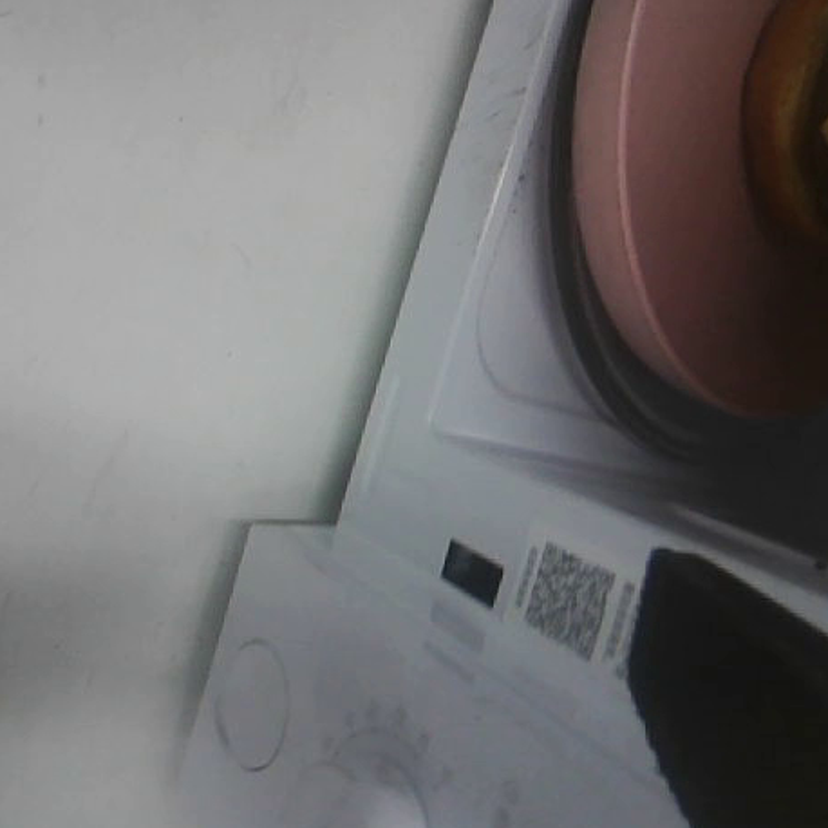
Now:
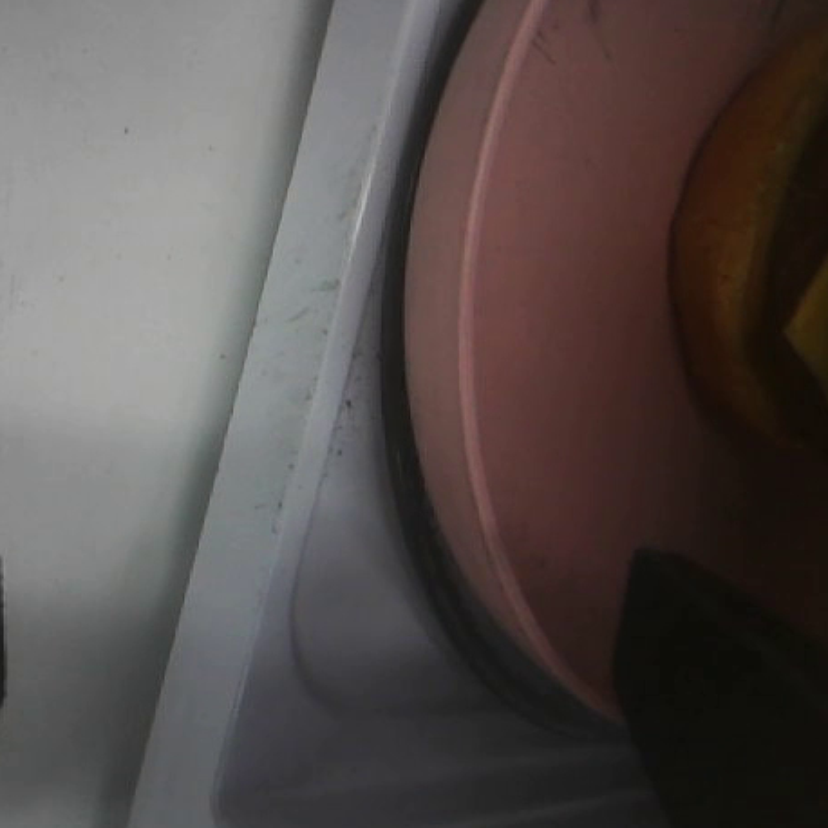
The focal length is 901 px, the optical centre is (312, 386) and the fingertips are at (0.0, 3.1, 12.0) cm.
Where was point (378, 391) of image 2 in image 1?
[543, 169]
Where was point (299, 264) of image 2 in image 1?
[491, 84]
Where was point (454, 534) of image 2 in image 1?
[600, 251]
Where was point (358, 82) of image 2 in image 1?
out of view
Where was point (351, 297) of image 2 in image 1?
[533, 100]
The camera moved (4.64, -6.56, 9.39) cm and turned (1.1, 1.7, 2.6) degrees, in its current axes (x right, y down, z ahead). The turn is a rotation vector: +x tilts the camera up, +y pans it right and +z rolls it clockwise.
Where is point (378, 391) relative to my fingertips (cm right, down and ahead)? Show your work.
Same point in image 1: (543, 169)
Lens distortion: small
Corrected for the turn = (543, 169) rotated by (-1.1, -1.7, -2.6) degrees = (504, 179)
Shift in y = 179 - 391 = -212 px
Pixels from centre = 179 - 386 = -207 px
Depth = (focal length * move down - pixels from centre * move ahead) / shift = (901 * (-6.56) - (-207) * 9.39) / (-212) = (-5910.56 - (-1943.73)) / (-212) = -3966.83 / (-212) = 18.7 cm
Right of the camera = (x - centre x) * depth / focal length = (378 - 312) * 18.7 / 901 = 1.4 cm
Down from the camera = (y - centre y) * depth / focal length = (391 - 386) * 18.7 / 901 = 0.1 cm
Offset = (right, down, depth) - fingertips = (1.4, 0.1, 18.7) - (0.0, 3.1, 12.0) = (1.4, -3.0, 6.7) cm
Is that point where the fingertips would close? no
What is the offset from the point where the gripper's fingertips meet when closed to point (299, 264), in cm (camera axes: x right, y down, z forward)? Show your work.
Same point in image 1: (491, 84)
Lens distortion: small
Corrected for the turn = (491, 84) rotated by (-1.1, -1.7, -2.6) degrees = (449, 98)
Shift in y = 98 - 264 = -166 px
Pixels from centre = 98 - 386 = -288 px
Depth = (focal length * move down - pixels from centre * move ahead) / shift = (901 * (-6.56) - (-288) * 9.39) / (-166) = (-5910.56 - (-2704.32)) / (-166) = -3206.24 / (-166) = 19.3 cm
Right of the camera = (x - centre x) * depth / focal length = (299 - 312) * 19.3 / 901 = -0.3 cm
Down from the camera = (y - centre y) * depth / focal length = (264 - 386) * 19.3 / 901 = -2.6 cm
Offset = (right, down, depth) - fingertips = (-0.3, -2.6, 19.3) - (0.0, 3.1, 12.0) = (-0.3, -5.7, 7.3) cm
Is that point where the fingertips would close? no
